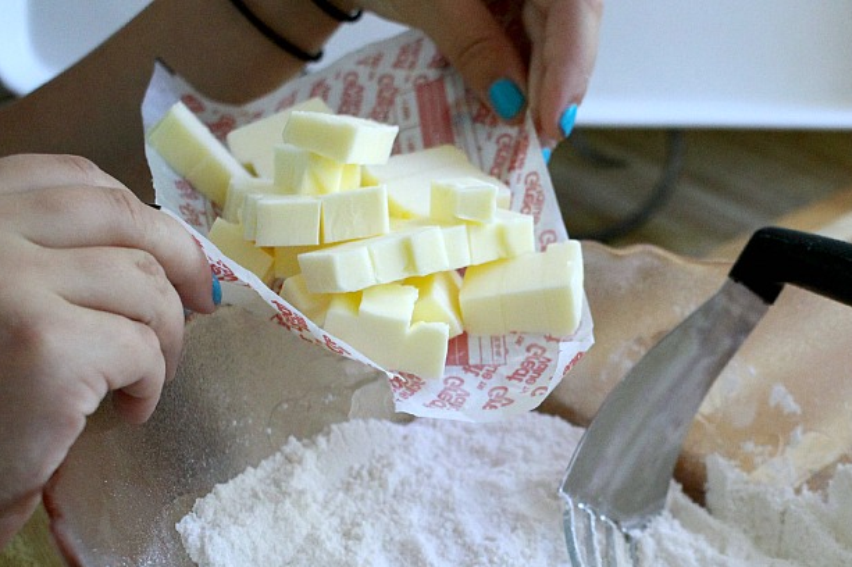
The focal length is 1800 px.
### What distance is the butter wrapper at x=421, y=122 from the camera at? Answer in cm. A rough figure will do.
60 centimeters

